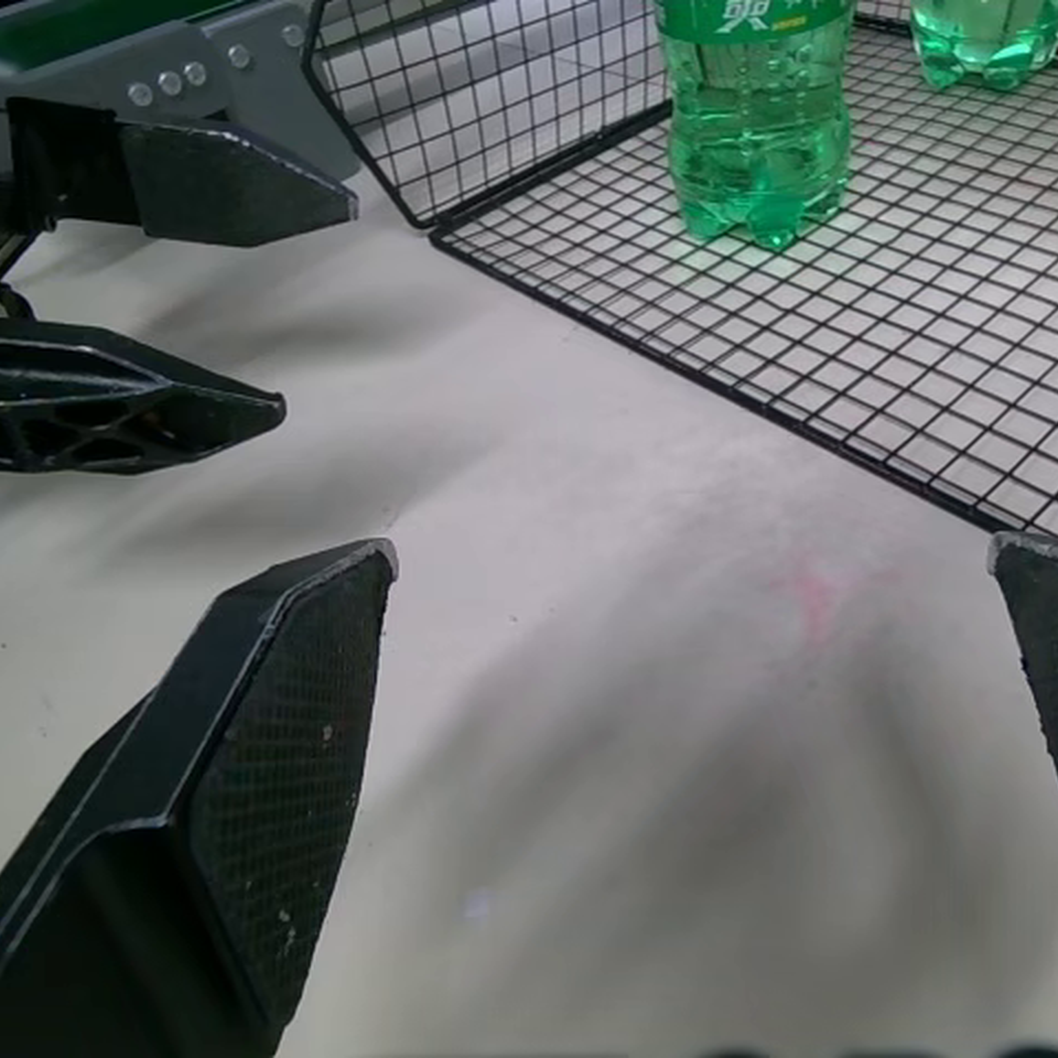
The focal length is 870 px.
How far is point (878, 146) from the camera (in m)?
0.336
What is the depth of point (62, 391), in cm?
13.6
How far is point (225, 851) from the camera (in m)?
0.062
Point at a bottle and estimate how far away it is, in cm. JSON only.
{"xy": [757, 153], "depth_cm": 27.4}
